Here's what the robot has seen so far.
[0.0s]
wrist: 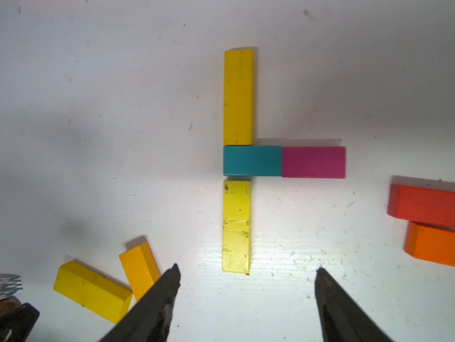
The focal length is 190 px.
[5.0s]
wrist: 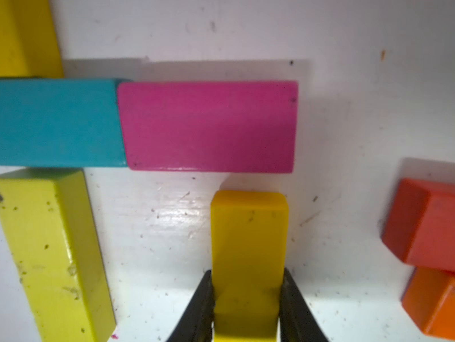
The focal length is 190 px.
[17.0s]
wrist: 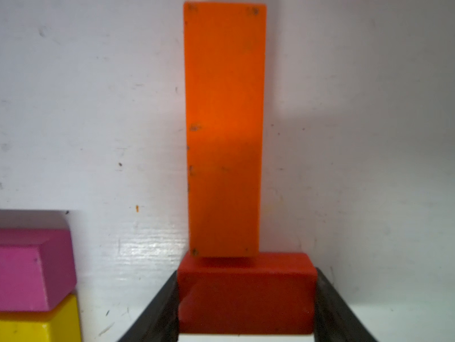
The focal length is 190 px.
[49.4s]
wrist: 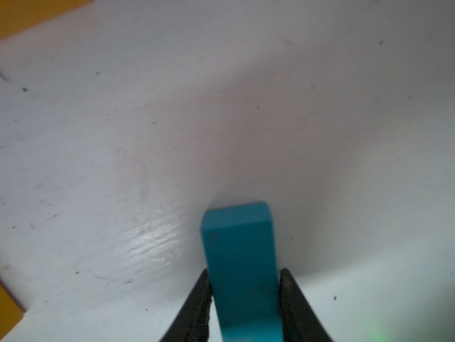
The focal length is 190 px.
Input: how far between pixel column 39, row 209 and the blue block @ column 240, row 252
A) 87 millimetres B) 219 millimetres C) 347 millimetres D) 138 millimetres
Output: A
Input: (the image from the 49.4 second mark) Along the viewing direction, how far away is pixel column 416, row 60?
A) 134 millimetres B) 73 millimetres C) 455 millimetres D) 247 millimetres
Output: B
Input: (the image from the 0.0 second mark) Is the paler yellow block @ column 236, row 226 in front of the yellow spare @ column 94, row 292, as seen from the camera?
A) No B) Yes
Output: B
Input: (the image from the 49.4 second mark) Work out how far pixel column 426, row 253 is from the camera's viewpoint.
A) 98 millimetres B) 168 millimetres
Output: A
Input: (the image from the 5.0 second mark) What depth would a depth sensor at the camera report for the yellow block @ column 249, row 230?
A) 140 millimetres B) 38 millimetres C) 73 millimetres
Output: C
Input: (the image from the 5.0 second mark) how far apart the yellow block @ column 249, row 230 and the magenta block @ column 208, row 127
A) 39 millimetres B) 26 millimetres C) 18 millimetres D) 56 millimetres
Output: A
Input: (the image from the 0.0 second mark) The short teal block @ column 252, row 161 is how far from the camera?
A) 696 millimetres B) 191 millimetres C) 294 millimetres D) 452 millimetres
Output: B
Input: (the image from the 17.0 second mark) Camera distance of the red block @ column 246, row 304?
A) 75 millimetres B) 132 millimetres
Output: A
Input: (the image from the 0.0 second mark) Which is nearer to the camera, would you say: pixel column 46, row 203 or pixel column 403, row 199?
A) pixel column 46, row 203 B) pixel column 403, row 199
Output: B
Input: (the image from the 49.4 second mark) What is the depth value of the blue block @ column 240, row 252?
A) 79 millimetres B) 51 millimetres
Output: A
